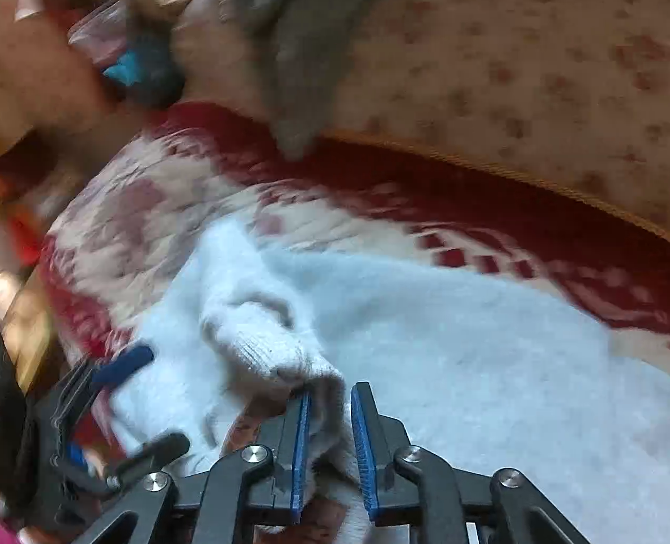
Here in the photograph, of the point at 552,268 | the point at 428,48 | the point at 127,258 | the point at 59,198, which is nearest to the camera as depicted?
the point at 552,268

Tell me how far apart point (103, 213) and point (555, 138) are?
0.670 metres

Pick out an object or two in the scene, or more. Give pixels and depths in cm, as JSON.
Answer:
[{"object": "pants", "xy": [514, 376], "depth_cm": 14.0}]

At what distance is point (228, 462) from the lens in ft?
0.227

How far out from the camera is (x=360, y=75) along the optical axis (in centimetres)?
36.0

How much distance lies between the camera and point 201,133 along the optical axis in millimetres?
530

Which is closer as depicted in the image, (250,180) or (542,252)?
(542,252)

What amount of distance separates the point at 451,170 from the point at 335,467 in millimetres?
309

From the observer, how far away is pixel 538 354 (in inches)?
5.54

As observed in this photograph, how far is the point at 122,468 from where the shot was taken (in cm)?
12.1

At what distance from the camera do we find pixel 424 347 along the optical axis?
0.174 meters

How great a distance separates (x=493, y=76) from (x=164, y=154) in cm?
53.9

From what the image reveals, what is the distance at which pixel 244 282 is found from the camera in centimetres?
17.5

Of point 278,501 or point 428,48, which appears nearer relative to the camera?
point 278,501

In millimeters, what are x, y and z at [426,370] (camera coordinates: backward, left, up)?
(-165, -50, -52)

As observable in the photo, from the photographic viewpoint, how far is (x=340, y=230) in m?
0.337

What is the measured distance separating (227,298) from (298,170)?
13.49 inches

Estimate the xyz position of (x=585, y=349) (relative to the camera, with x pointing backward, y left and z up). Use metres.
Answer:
(-0.132, -0.135, -0.037)
